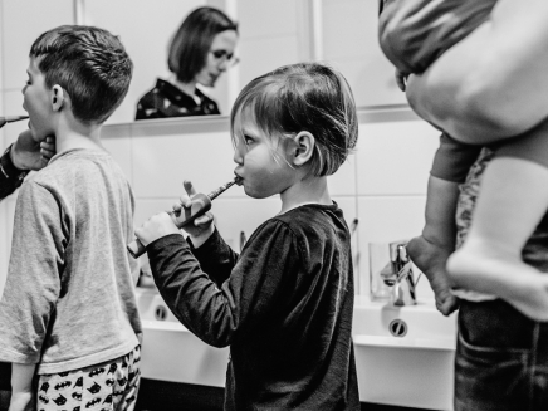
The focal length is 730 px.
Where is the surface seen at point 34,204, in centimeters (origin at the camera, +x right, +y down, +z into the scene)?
(-37, 0, 112)

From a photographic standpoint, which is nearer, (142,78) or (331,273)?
(331,273)

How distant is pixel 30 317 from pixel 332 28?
0.95m

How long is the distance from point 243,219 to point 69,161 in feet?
2.02

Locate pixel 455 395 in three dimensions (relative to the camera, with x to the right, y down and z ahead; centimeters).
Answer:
(12, 13, 52)

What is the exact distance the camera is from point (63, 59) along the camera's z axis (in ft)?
3.98

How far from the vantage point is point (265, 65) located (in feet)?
5.70

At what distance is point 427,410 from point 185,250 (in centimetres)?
50

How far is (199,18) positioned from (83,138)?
0.68 m

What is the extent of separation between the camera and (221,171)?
5.78 ft

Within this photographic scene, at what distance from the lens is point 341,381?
3.29 feet

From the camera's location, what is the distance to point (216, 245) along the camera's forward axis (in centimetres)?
111

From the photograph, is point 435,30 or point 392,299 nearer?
point 435,30

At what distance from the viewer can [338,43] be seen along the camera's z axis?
5.46 ft

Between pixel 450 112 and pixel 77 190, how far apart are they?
82 centimetres

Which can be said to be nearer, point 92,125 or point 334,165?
point 334,165

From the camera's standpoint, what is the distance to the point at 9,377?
1.56 m

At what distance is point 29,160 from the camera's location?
1.36 meters

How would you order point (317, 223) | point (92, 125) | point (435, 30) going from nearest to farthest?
point (435, 30)
point (317, 223)
point (92, 125)

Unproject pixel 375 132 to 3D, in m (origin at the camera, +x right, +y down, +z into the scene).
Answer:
(0.22, -0.16, 1.59)

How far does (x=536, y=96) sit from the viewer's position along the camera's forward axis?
426 millimetres

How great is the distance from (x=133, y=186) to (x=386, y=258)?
0.68 meters

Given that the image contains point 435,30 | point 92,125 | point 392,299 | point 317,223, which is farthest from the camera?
point 392,299
